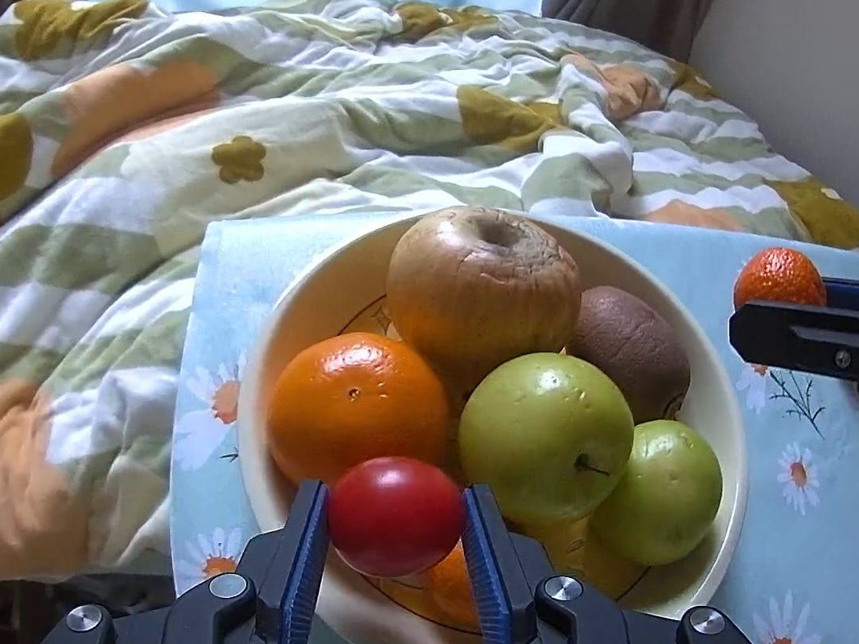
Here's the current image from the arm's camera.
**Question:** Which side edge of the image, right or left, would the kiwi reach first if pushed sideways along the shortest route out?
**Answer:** right

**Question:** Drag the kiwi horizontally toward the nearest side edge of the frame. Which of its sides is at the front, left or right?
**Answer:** right

